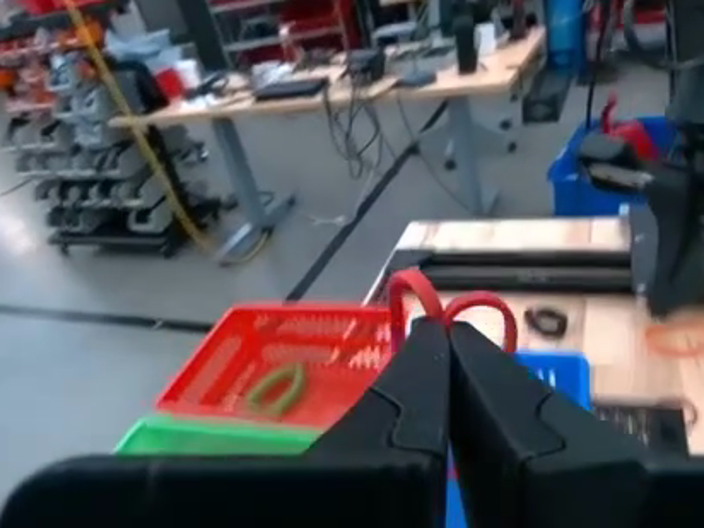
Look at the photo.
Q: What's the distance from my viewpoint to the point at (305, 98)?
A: It's 79.4 inches away.
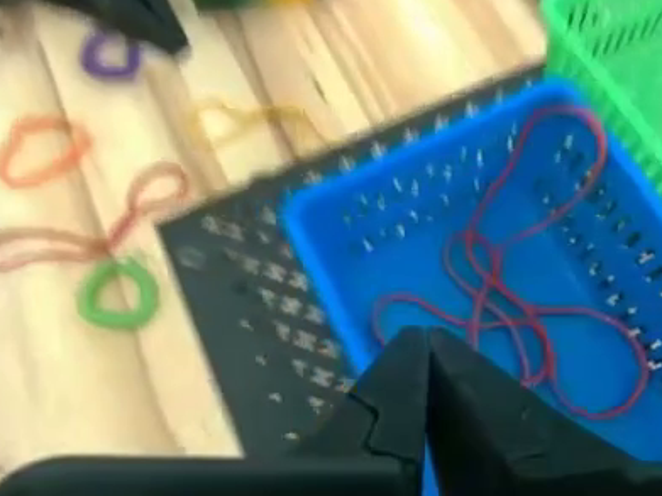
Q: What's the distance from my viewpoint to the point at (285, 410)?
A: It's 8.4 inches away.
